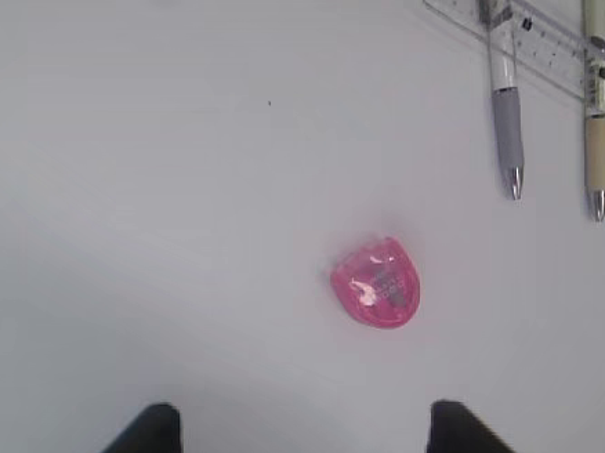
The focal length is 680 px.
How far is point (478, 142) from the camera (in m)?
0.348
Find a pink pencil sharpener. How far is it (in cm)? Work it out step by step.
Pixel: (376, 283)
Opposite edges: (355, 248), (402, 325)
Size in the image = sqrt((402 - 355)^2 + (325 - 248)^2) = 90 px
True size: about 4.2 cm
Depth = focal length * true size / size in the image = 680 * 4.2 / 90 = 31.7 cm
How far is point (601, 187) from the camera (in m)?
0.358
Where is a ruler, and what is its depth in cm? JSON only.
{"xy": [555, 49], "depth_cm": 35.4}
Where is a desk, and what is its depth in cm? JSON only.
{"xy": [58, 170], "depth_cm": 29.3}
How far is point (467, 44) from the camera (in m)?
0.344
